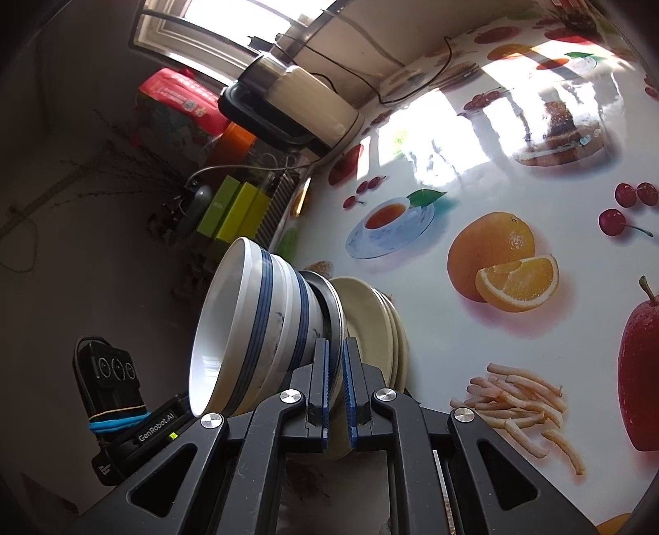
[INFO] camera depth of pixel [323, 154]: 43 centimeters
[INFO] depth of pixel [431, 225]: 19 centimeters
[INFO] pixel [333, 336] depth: 13 centimeters
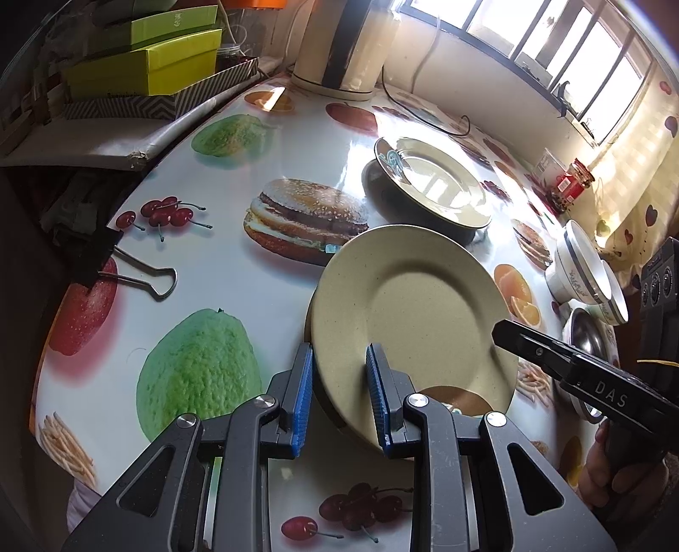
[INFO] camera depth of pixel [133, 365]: 11 centimeters
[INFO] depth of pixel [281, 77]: 35 centimeters
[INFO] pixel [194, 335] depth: 13 centimeters
